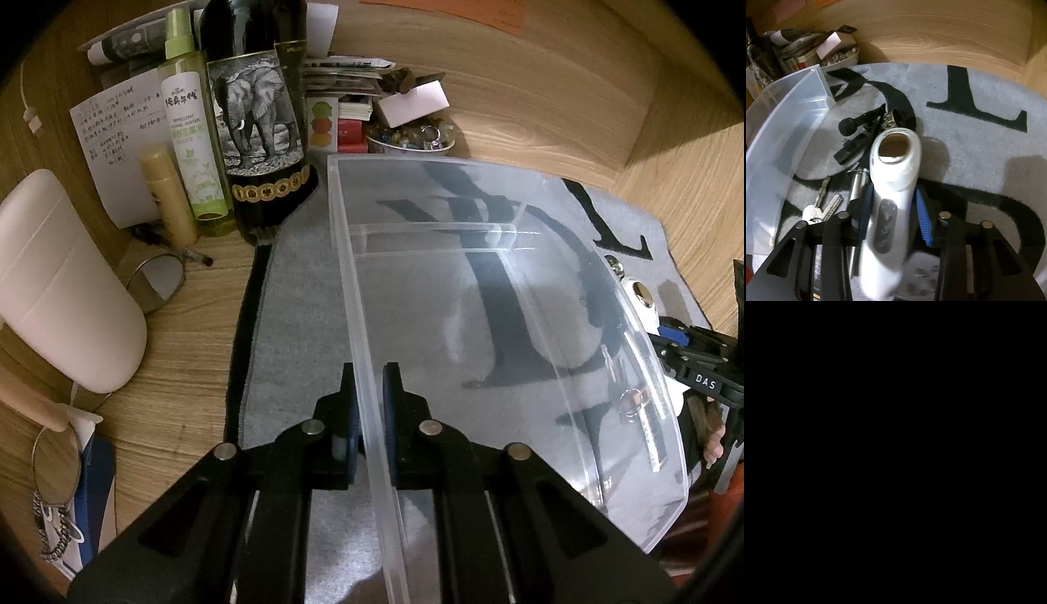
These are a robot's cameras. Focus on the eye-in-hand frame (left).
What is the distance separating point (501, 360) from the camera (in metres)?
0.172

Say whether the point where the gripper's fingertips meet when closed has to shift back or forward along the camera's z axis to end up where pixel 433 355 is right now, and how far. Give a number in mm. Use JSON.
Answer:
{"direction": "forward", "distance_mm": 41}

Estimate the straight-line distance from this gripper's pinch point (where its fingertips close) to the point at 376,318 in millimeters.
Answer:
59

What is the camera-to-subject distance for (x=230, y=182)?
0.178m

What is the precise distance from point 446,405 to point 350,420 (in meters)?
0.091

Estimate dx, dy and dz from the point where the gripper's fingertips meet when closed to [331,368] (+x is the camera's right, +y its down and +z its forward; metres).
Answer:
(-0.025, 0.005, 0.034)

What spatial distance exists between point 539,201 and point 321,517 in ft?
0.820

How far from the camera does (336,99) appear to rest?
7.96 inches

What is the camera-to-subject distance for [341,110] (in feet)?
0.706

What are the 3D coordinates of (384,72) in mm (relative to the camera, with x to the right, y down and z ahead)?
(10, -198, 190)

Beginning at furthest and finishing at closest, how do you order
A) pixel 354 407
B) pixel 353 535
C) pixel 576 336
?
1. pixel 576 336
2. pixel 353 535
3. pixel 354 407

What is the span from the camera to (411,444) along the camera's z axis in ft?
0.241

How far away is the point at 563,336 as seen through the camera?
0.182m

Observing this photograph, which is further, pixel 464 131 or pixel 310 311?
pixel 464 131

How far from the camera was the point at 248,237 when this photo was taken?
22.2 centimetres

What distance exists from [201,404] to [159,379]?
0.043 meters

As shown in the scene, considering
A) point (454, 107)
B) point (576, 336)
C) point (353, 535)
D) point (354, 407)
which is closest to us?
point (354, 407)

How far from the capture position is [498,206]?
8.00 inches

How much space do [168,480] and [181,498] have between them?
126 mm

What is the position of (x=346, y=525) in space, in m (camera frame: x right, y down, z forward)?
(-0.014, 0.113, 0.111)

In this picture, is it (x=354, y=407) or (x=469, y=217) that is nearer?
(x=354, y=407)

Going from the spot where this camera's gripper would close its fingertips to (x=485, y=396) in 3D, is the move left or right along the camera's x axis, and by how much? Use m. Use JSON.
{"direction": "right", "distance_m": 0.069}

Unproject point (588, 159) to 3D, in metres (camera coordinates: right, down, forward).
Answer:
(0.390, -0.258, 0.359)

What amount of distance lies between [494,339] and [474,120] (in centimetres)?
31.8

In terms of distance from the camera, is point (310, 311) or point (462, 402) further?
point (310, 311)

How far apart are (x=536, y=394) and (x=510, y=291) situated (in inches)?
3.27

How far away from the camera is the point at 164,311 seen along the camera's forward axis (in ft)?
0.612
